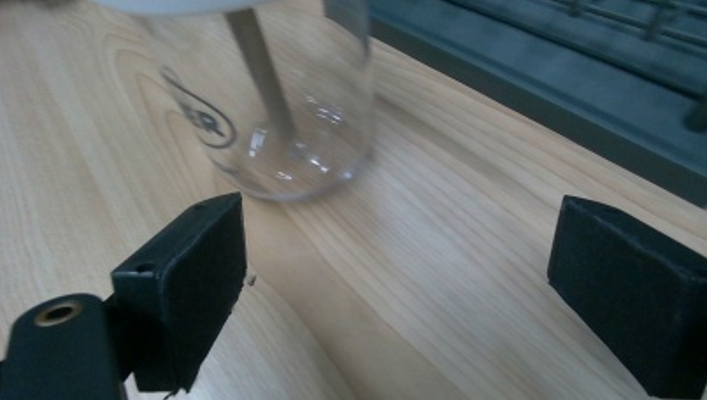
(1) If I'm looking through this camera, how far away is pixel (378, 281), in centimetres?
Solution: It's about 13.6 cm away.
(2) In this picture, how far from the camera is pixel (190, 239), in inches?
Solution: Pixel (190, 239) sits about 2.8 in away.
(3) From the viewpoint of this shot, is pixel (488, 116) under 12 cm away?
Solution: no
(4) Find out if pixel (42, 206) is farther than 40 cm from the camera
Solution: no
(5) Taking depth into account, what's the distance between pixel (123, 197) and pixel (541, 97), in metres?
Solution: My estimate is 0.192 m.
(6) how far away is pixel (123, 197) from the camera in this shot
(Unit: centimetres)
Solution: It's roughly 17.4 cm from the lens.
